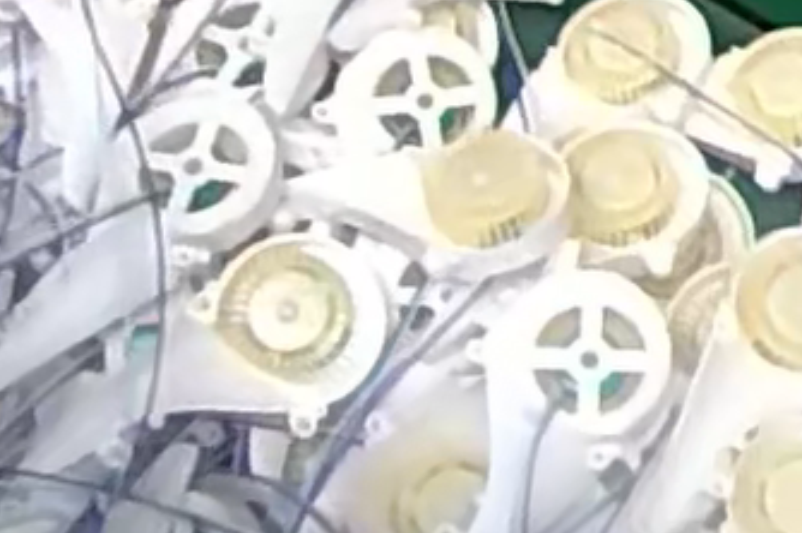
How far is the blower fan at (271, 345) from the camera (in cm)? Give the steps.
Opposite edges: (163, 333), (390, 333)
Real size ≈ 5.7 cm
Apparent size = 390 - 163 = 227 px
Focal length ≈ 1580 px
Distance from the camera = focal length × real size / apparent size = 1580 × 5.7 / 227 = 39.7 cm
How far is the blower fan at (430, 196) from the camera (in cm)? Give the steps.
Opposite edges: (301, 212), (555, 151)
Real size ≈ 6.9 cm
Apparent size = √((555 - 301)² + (212 - 151)²) = 261 px
Distance from the camera = focal length × real size / apparent size = 1580 × 6.9 / 261 = 41.8 cm
